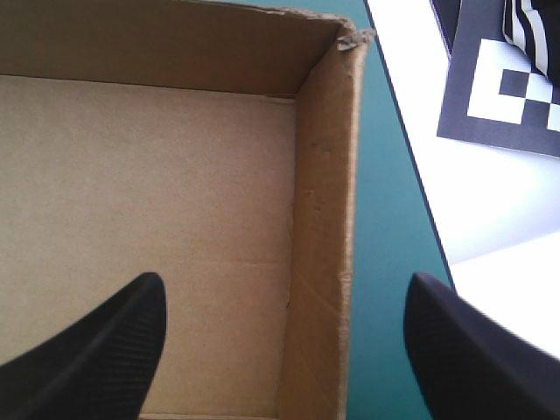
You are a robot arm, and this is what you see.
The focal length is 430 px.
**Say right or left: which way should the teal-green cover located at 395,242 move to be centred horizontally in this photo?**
Left

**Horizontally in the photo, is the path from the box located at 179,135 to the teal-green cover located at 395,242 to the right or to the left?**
Right

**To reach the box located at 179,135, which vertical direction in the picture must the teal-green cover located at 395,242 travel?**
Up

